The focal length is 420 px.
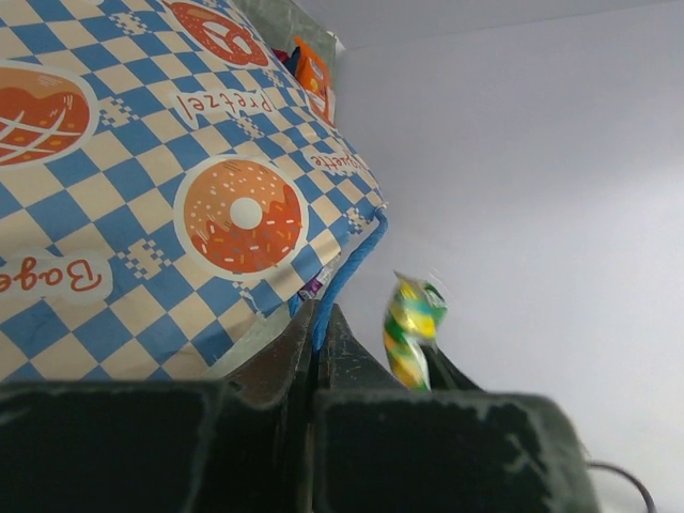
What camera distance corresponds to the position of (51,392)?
3.5cm

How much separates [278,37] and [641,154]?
0.610 meters

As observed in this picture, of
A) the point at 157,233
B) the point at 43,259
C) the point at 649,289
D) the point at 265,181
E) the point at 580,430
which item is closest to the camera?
the point at 43,259

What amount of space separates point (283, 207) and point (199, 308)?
0.189ft

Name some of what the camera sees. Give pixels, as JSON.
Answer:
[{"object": "blue cord handle", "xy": [345, 271]}]

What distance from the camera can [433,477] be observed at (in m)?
0.030

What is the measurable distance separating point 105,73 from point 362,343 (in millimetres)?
842

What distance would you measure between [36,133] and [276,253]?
9.1 centimetres

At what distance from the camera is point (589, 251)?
0.726 m

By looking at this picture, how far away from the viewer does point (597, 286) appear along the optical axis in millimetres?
731

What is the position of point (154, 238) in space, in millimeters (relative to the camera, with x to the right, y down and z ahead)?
(-65, -7, 146)

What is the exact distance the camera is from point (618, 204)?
2.283ft

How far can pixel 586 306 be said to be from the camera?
2.442 ft

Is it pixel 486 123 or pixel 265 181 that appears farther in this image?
pixel 486 123

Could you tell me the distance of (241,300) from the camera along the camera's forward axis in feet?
0.501

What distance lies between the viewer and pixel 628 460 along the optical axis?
765 mm

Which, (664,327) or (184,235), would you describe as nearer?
(184,235)

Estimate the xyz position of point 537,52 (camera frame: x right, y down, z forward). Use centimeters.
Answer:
(33.7, -35.6, 71.3)
